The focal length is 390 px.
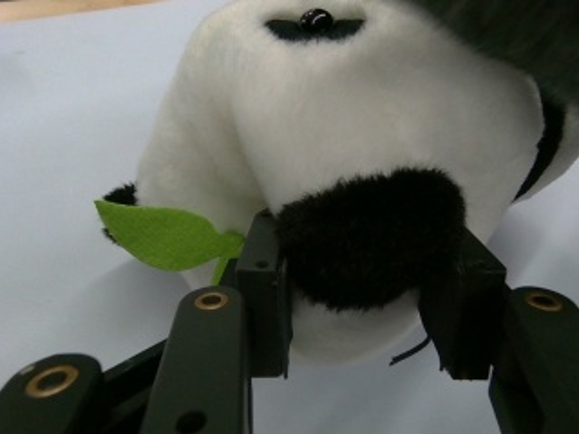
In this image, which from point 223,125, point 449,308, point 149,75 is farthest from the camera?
point 149,75

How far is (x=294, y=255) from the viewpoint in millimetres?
87

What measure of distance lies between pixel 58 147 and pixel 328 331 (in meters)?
0.19

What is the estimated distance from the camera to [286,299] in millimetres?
83

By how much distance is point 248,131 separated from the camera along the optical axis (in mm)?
103

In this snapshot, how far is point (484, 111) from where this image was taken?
10.0cm

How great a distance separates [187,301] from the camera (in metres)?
0.07

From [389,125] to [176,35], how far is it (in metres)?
0.28

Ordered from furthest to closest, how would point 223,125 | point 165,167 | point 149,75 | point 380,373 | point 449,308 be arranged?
point 149,75 > point 380,373 > point 165,167 > point 223,125 > point 449,308

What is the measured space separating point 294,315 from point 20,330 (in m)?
0.12

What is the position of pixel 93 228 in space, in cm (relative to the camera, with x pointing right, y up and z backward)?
(-9.1, -0.5, -18.9)

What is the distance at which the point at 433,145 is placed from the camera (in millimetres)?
82

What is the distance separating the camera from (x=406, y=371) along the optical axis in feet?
0.57

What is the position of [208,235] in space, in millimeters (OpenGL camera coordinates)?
(-25, -6, -125)

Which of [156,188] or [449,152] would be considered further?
[156,188]

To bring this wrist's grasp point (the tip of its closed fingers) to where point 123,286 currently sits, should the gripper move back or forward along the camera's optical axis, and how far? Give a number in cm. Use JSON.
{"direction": "forward", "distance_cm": 6.2}

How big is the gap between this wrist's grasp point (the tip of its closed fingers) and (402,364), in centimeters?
9.2

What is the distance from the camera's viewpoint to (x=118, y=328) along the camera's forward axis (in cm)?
16.3

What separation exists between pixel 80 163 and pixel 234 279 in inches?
6.38

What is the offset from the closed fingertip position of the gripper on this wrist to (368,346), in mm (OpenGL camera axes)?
(2, -26, 13)

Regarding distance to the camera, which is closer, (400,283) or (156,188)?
(400,283)

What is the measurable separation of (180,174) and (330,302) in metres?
0.06

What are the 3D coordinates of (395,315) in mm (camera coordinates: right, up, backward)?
(26, -24, -93)

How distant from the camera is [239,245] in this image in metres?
0.13

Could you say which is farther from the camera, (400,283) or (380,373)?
(380,373)

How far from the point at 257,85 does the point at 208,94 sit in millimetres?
13

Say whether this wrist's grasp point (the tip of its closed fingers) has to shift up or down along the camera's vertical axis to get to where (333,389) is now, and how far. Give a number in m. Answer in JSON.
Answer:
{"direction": "down", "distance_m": 0.065}
